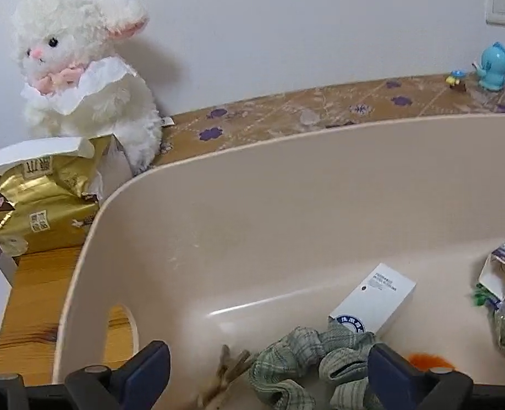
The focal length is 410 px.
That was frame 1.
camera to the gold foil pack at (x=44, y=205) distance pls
349 mm

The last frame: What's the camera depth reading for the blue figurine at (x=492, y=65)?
496 mm

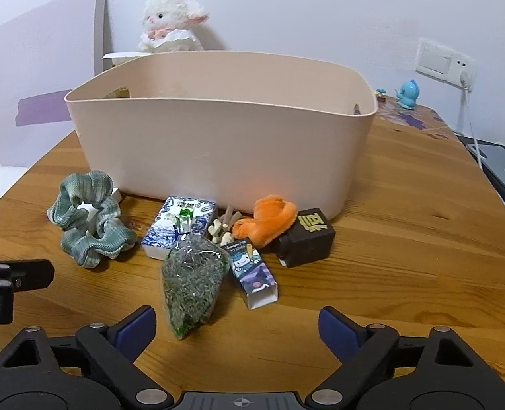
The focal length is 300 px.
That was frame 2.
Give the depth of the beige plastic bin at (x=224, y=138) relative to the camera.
222 mm

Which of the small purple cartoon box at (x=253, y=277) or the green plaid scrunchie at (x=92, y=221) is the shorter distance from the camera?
The small purple cartoon box

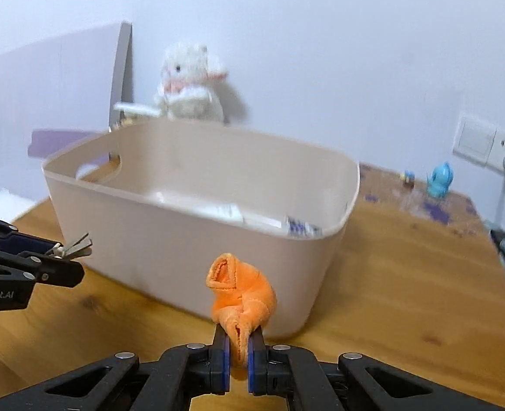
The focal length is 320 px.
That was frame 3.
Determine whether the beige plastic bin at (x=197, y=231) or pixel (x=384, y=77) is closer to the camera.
The beige plastic bin at (x=197, y=231)

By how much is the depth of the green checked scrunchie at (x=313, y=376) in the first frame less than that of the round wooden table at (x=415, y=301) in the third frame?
109 mm

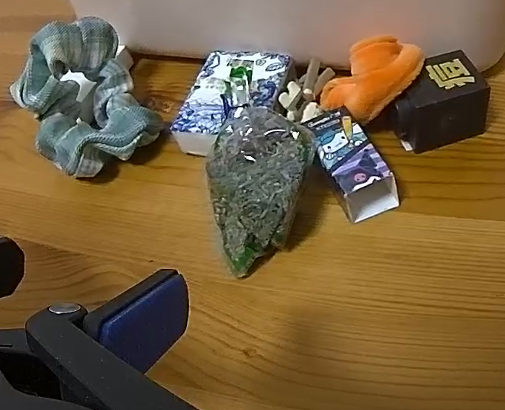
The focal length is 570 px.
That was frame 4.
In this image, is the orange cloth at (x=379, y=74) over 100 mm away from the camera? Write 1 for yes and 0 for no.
1

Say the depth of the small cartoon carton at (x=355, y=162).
243 mm

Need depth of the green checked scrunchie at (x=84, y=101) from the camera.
301 mm

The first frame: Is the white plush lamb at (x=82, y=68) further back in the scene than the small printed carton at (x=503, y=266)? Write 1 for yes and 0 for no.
1

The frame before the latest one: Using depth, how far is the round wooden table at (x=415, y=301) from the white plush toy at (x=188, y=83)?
563 mm

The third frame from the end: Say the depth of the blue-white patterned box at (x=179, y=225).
241 mm

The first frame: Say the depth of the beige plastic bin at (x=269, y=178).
236 mm

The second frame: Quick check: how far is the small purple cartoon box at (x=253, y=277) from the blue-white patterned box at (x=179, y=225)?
79 mm

